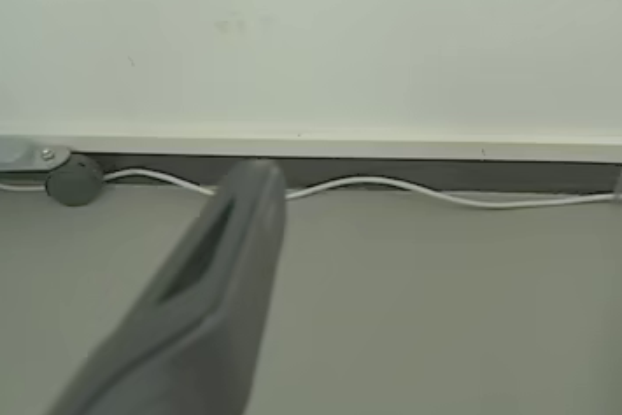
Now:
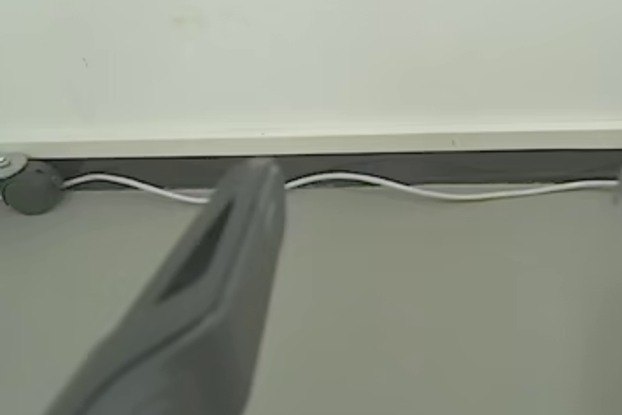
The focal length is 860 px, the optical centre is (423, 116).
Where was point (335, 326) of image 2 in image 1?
[365, 326]
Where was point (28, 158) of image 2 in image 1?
[72, 151]
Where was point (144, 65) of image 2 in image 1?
[187, 66]
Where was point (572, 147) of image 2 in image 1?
[598, 161]
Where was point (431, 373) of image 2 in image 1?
[458, 375]
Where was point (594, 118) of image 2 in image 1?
out of view
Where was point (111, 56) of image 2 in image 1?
[155, 57]
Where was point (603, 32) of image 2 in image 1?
out of view
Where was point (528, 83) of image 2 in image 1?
[558, 97]
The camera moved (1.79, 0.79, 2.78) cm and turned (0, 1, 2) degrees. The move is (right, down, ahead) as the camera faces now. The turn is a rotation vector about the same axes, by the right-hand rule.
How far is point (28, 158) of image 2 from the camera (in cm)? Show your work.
In image 1: (72, 151)
Lens distortion: small
Without the rotation = (72, 151) rotated by (0, -1, -2) degrees = (56, 164)
Parallax in x = 56 - 28 = 28 px
Pixels from centre = 56 - 423 = -367 px
Depth = (focal length * move right - pixels from centre * move ahead) / parallax = (860 * 1.79 - (-367) * 2.78) / 28 = (1539.4 - (-1020.26)) / 28 = 2559.66 / 28 = 91.4 cm
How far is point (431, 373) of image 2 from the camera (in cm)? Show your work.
In image 1: (458, 375)
Lens distortion: small
Without the rotation = (458, 375) rotated by (0, -1, -2) degrees = (452, 374)
Parallax in x = 452 - 431 = 21 px
Pixels from centre = 452 - 423 = 29 px
Depth = (focal length * move right - pixels from centre * move ahead) / parallax = (860 * 1.79 - 29 * 2.78) / 21 = (1539.4 - 80.62) / 21 = 1458.78 / 21 = 69.5 cm
